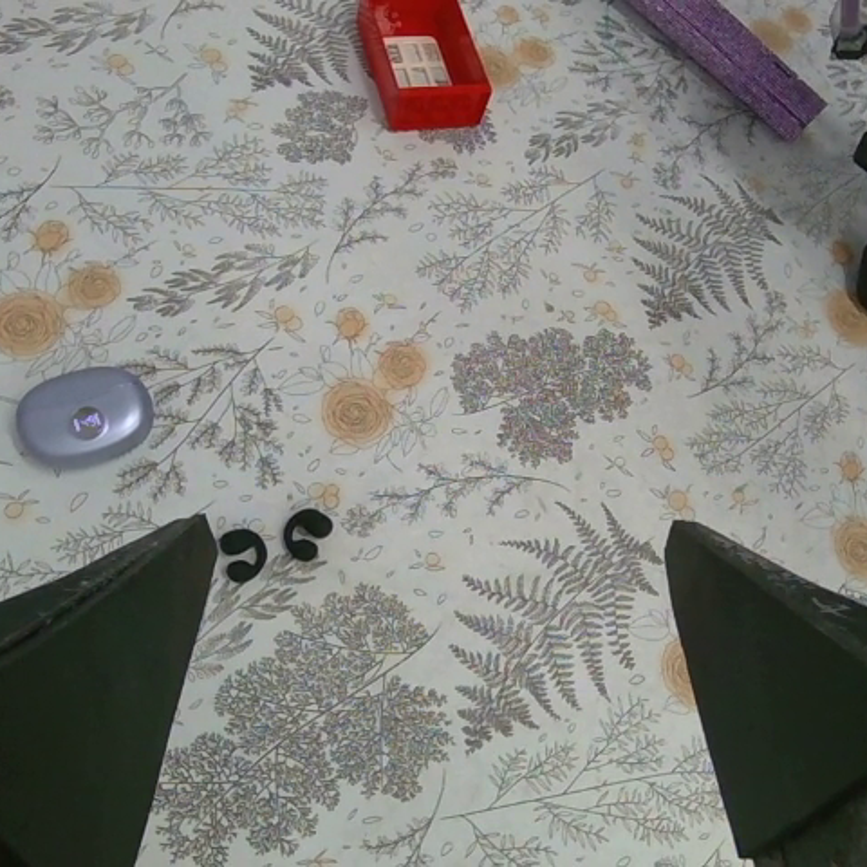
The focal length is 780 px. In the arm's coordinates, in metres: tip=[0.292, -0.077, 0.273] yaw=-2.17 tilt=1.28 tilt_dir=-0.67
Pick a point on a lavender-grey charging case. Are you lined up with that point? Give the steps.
Lavender-grey charging case: pixel (89, 410)
Spot straight below the gripper: (325, 681)
Error right in the image ≈ -0.124 m
Error up in the image ≈ 0.120 m
Image right, in the arm's axes = (cos(yaw), sin(yaw)) = (cos(-2.17), sin(-2.17)) = (-0.564, -0.826)
Image up, in the arm's axes = (-sin(yaw), cos(yaw)) = (0.826, -0.564)
Move = error right * image right + error up * image up = -0.124 * (-0.564, -0.826) + 0.120 * (0.826, -0.564) = (0.169, 0.035) m
Goal = tip + move = (0.292, -0.077) + (0.169, 0.035) = (0.461, -0.042) m
Length of the move = sqrt(0.169^2 + 0.035^2) = 0.173 m
Lined up (within 0.02 m)? 0.173 >= 0.02, so no
